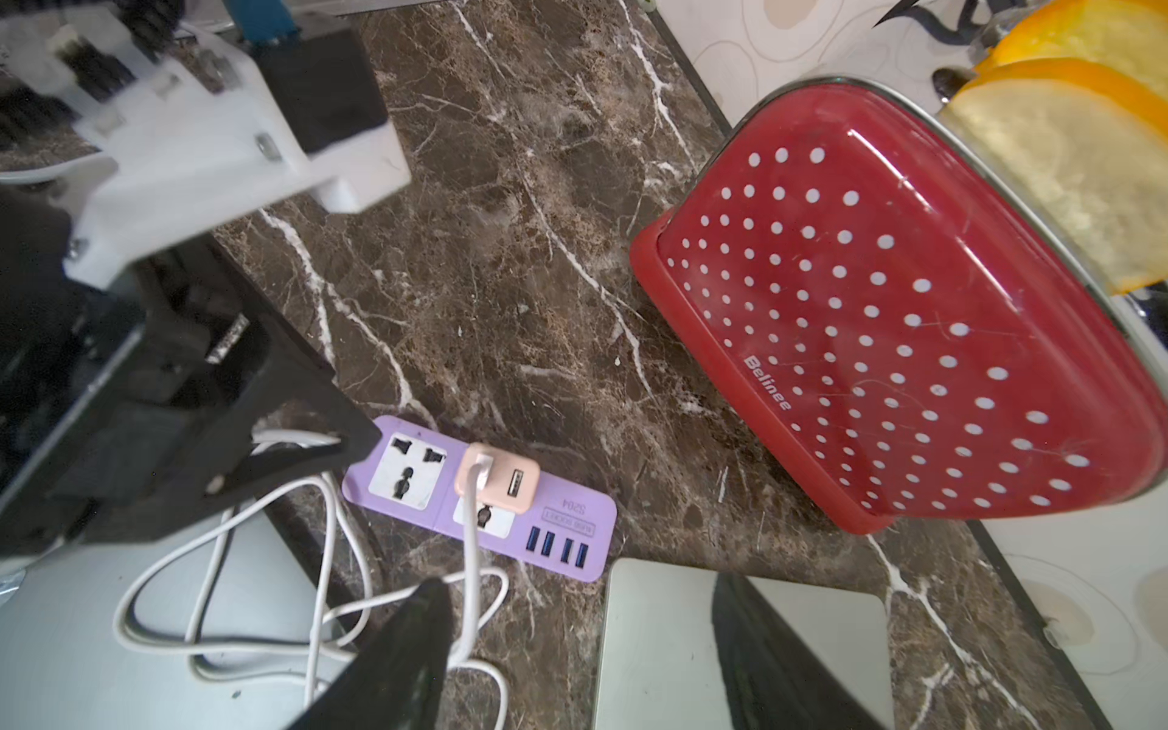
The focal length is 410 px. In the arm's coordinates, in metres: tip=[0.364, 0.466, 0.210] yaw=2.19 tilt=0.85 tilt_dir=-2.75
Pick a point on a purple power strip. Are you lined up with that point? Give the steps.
Purple power strip: at (561, 536)
Going straight down, the gripper lands at: (517, 551)
Offset right in the image ~ 0.026 m
Offset up in the image ~ 0.007 m
Image right, in the arm's axes = (cos(yaw), sin(yaw)) = (cos(2.19), sin(2.19)) = (-0.580, 0.814)
Image up, in the arm's axes = (-sin(yaw), cos(yaw)) = (-0.814, -0.580)
Move = offset right * image right + offset up * image up = 0.026 * (-0.580, 0.814) + 0.007 * (-0.814, -0.580) = (-0.021, 0.017) m
Target = tip + move = (0.364, 0.466) + (-0.021, 0.017) = (0.343, 0.483) m
Length of the move = sqrt((-0.021)**2 + 0.017**2) = 0.027 m
Lined up (within 0.02 m)? 0.027 >= 0.02, so no
